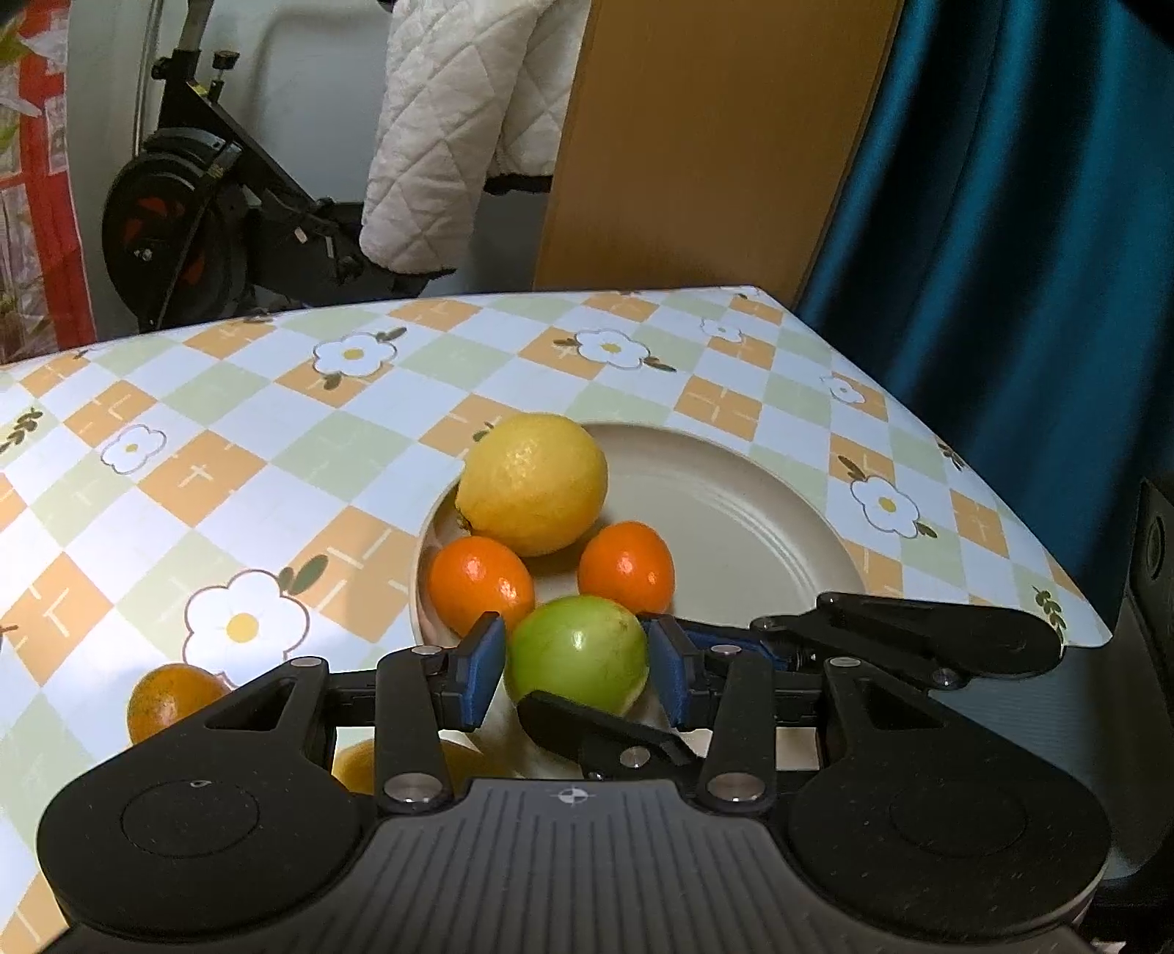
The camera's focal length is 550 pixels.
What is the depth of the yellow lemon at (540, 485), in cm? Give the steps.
True span ≈ 5.7 cm
Opposite edges: (468, 451), (600, 514)
Span in the image = √((600 − 468)² + (514 − 451)²) = 146 px
Distance = focal length × true span / span in the image = 550 × 5.7 / 146 = 21.5 cm
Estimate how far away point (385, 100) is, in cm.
58.3
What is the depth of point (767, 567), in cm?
24.8
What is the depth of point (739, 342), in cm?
43.8
